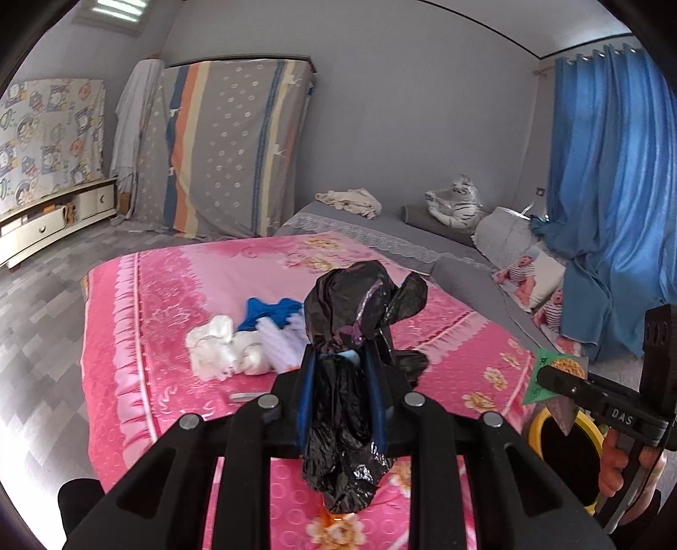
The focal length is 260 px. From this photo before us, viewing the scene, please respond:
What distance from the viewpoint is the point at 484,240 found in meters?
2.020

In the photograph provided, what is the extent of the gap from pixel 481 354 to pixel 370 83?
250.0cm

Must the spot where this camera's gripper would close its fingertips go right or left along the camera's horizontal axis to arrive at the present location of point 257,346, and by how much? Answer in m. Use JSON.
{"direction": "left", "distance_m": 0.098}

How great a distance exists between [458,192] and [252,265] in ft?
6.850

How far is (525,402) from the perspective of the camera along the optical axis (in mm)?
166

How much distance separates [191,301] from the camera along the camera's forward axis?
1.236 ft

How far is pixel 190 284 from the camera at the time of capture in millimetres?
416

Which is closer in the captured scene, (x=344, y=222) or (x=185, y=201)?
(x=344, y=222)

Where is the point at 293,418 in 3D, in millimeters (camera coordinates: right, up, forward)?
(-14, -41, 73)

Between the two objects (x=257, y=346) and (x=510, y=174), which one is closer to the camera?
(x=257, y=346)

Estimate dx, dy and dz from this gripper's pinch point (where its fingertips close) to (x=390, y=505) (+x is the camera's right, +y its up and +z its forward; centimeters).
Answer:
(4.6, -16.1, 3.8)

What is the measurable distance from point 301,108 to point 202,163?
942mm

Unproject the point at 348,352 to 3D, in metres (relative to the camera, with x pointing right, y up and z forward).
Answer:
(0.003, -0.027, 0.106)

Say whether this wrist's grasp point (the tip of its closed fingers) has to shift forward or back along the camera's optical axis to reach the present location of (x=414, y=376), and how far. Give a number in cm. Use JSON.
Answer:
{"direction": "forward", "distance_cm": 15.9}

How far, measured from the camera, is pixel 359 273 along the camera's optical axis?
11.2 centimetres

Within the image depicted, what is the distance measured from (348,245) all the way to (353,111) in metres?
1.945

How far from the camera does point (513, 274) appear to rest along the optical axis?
127.5 centimetres

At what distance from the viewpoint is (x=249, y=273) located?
0.505 m

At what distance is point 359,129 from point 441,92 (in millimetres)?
935

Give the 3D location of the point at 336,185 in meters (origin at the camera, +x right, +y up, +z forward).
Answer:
(-0.030, 0.960, 2.335)

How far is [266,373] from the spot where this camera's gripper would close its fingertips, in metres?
0.201

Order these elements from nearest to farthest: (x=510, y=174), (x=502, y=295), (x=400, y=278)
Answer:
1. (x=400, y=278)
2. (x=502, y=295)
3. (x=510, y=174)

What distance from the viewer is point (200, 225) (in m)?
2.023

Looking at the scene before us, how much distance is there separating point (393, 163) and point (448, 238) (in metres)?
0.863

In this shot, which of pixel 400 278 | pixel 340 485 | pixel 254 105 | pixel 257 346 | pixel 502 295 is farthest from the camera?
pixel 254 105

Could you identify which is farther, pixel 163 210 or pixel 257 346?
pixel 163 210

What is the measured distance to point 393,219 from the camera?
86.10 inches
